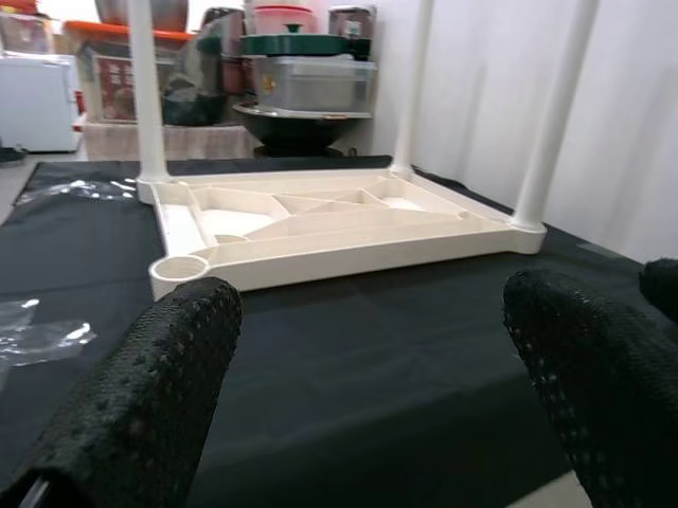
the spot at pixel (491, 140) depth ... 783 mm
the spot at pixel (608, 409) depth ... 67 mm
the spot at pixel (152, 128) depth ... 599 mm
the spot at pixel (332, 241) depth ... 497 mm
